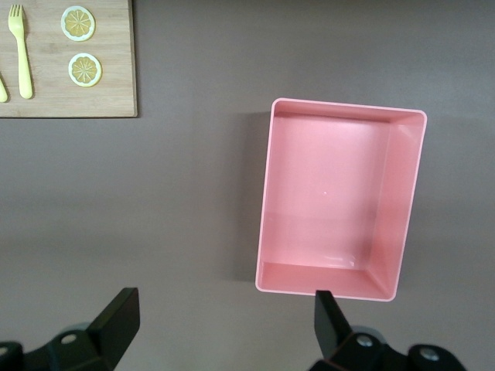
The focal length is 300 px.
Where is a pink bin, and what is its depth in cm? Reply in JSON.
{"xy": [343, 161], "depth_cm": 57.6}
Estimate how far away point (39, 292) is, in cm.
62.6
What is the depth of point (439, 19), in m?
0.530
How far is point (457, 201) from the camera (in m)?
0.583
